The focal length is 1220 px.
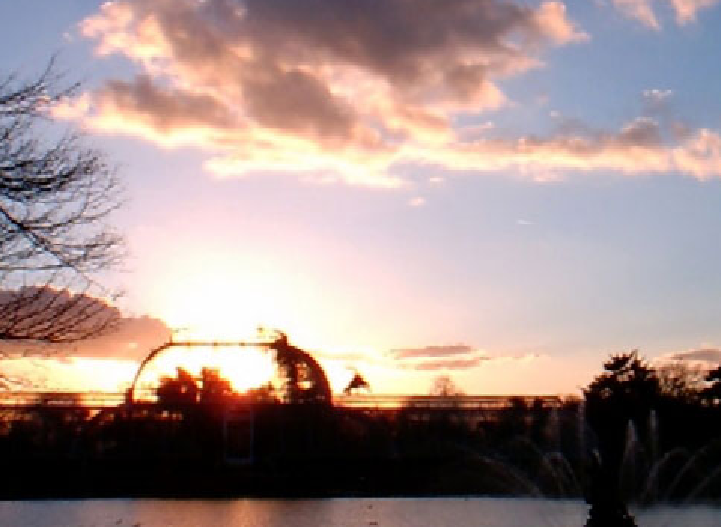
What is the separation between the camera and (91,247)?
29.4 ft

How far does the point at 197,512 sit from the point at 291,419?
107 feet

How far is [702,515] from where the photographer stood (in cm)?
3914

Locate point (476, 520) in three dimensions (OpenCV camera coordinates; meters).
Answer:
(3.65, 8.05, 38.53)

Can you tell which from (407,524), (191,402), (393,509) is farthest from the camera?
(191,402)

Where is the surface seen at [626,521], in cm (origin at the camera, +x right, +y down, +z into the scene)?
(564, 545, 2578)

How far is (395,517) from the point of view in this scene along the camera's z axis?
41145mm

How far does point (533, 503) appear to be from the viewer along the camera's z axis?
162ft

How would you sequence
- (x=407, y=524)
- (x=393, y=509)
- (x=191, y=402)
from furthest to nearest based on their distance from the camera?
(x=191, y=402)
(x=393, y=509)
(x=407, y=524)

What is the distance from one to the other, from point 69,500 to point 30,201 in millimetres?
51245

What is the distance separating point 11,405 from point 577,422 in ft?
230

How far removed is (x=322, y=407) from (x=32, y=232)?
237 ft

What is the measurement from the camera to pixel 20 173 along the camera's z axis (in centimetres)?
884

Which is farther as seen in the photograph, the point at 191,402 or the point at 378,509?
the point at 191,402

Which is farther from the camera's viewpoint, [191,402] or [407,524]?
[191,402]

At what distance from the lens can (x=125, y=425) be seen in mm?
77831

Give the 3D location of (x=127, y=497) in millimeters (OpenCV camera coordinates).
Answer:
(-11187, 11238, 59930)

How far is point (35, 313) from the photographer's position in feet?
28.2

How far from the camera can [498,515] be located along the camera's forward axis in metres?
40.9

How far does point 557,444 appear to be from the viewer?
77.2 metres

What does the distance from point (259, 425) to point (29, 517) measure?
111ft

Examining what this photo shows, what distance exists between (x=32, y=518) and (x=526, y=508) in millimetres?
17780

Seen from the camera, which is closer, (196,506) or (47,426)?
(196,506)
